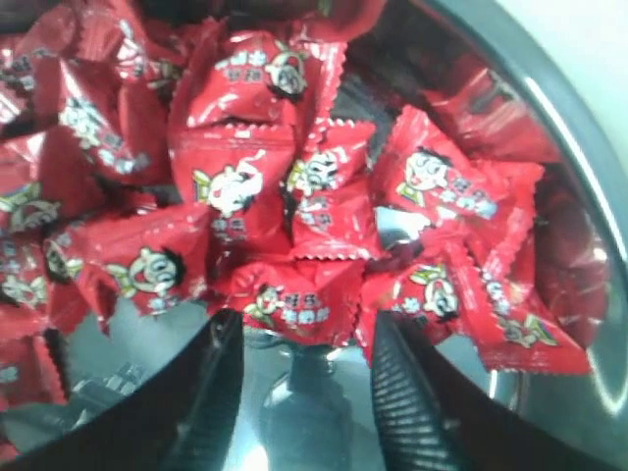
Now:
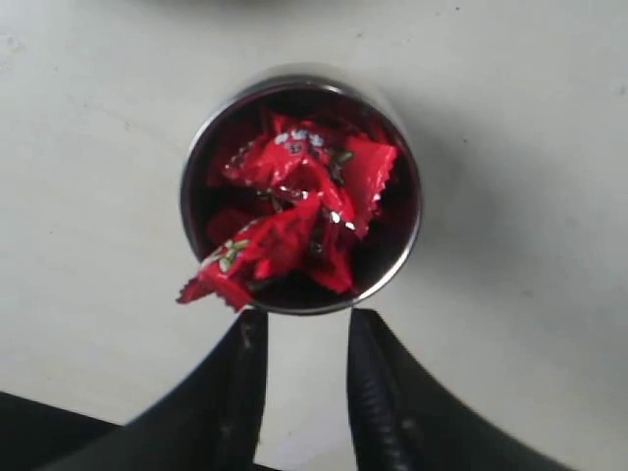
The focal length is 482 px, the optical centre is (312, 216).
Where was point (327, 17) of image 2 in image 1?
out of view
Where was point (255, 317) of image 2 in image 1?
on the gripper
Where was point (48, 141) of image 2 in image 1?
out of view
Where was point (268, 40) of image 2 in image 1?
out of view
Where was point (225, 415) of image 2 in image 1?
on the gripper
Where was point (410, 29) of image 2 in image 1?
out of view
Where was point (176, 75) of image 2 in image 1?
out of view
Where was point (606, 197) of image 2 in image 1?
out of view
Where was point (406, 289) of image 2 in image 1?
out of view
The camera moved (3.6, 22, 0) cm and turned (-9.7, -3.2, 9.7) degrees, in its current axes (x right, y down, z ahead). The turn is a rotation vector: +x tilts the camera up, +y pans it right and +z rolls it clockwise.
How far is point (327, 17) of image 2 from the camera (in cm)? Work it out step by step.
Match in image 1: out of view, so can't triangulate
Estimated depth ≈ 18.2 cm
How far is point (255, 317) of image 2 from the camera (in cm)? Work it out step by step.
Match in image 1: it moves with the camera, so can't triangulate
Estimated depth ≈ 10.9 cm
